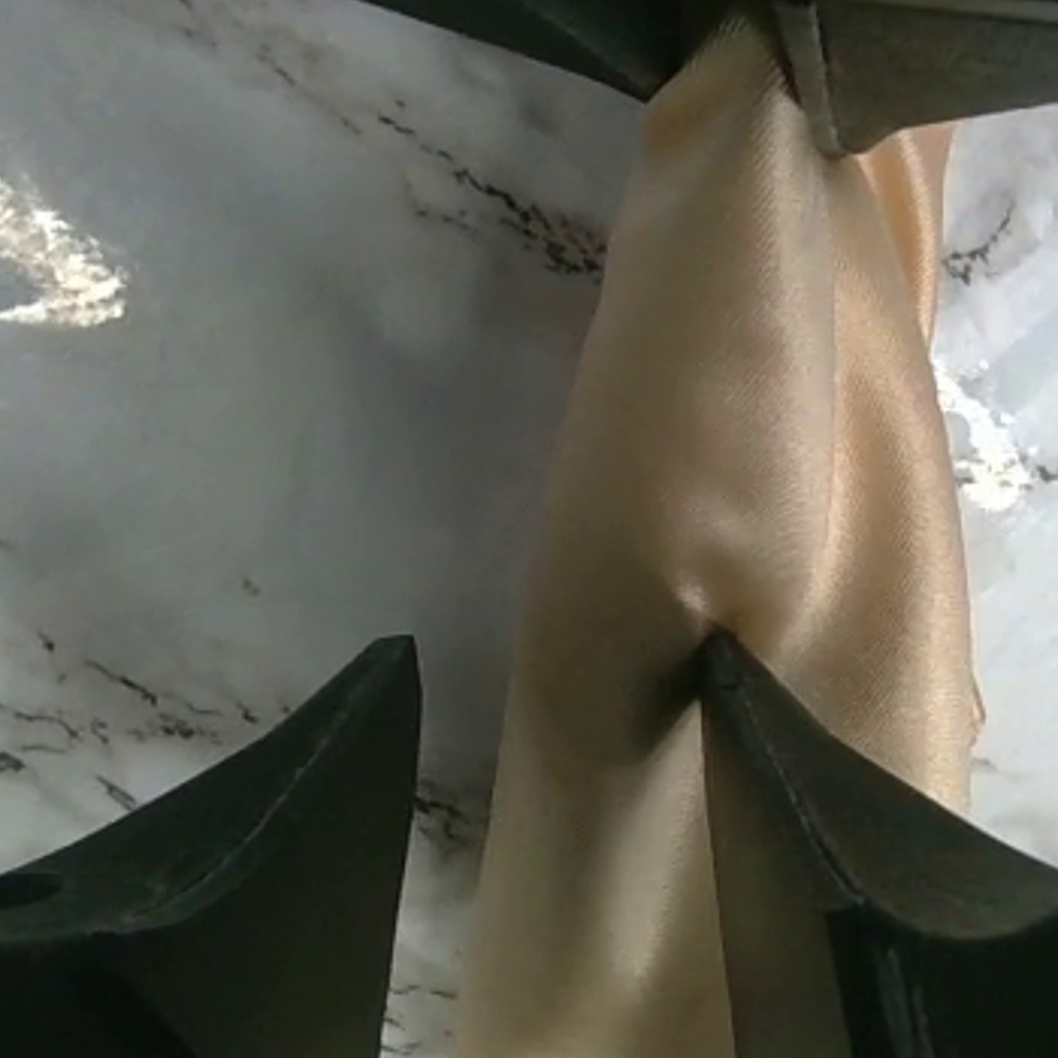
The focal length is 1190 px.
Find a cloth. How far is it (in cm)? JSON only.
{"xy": [751, 479], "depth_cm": 13.2}
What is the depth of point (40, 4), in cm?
12.7
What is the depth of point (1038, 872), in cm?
7.6
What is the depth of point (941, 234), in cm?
15.2
